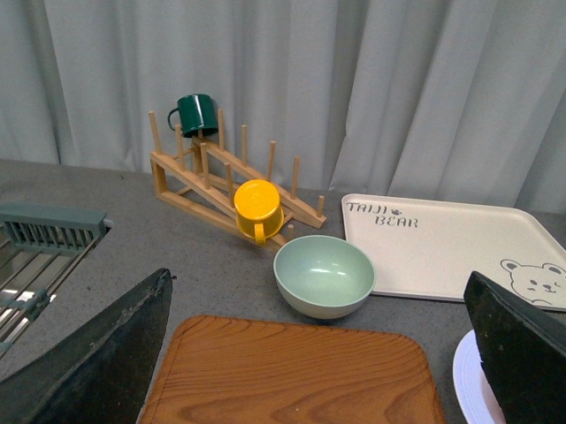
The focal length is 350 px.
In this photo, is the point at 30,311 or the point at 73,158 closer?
the point at 30,311

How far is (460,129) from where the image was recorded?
2.210ft

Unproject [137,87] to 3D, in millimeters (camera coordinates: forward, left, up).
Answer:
(693, 287, 258)

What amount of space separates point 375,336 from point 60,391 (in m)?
0.43

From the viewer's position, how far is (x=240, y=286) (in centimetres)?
51.2

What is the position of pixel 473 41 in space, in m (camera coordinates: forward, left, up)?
(0.576, -0.315, 0.290)

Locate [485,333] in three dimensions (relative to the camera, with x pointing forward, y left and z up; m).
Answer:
(0.089, -0.052, -0.030)

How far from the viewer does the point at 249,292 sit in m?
0.50

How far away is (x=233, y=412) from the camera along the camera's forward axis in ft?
1.15

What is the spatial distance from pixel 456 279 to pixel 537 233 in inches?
10.57

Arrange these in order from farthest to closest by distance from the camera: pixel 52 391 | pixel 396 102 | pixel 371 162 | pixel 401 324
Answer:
1. pixel 371 162
2. pixel 396 102
3. pixel 401 324
4. pixel 52 391

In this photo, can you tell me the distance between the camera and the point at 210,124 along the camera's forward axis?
681mm

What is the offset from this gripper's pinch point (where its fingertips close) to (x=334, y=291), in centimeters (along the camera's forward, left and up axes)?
(40.0, -6.4, -8.7)

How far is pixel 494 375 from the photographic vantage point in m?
0.09

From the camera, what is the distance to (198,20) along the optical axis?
2.037 ft

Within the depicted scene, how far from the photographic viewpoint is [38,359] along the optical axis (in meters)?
0.07

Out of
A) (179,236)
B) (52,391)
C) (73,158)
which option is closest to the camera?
(52,391)

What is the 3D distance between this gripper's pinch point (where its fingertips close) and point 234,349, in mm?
344

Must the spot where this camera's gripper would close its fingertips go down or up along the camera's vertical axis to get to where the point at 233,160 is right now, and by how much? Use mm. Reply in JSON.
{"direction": "up", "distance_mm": 130}

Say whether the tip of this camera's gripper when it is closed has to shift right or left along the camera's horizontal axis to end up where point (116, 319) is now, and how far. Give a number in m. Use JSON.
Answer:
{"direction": "left", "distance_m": 0.046}

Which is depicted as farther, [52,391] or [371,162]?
[371,162]

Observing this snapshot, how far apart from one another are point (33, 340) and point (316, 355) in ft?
1.11

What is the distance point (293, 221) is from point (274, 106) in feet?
0.74

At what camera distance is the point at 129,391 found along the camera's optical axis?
7.8cm

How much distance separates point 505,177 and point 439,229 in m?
0.19

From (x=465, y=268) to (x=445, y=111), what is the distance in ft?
0.93

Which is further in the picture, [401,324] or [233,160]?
[233,160]
